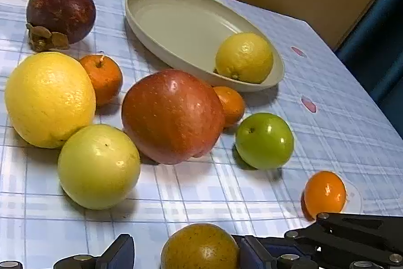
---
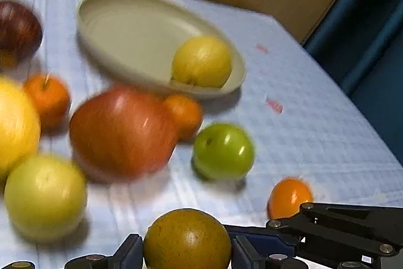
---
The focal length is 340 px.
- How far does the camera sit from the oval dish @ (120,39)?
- Estimated at 32.9 cm.
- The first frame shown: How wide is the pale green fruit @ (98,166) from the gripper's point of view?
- Somewhere near 4.6 cm.
